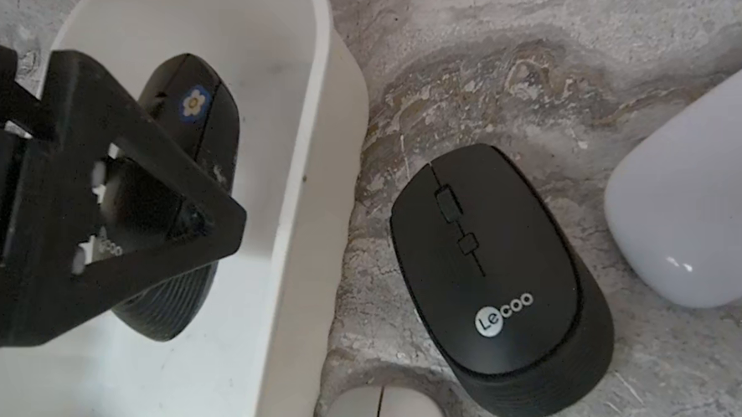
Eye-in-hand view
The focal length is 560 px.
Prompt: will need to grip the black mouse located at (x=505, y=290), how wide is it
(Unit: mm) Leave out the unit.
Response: 56

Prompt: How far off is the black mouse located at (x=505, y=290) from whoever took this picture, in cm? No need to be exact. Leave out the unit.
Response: 19

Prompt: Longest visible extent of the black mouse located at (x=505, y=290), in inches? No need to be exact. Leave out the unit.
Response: 4

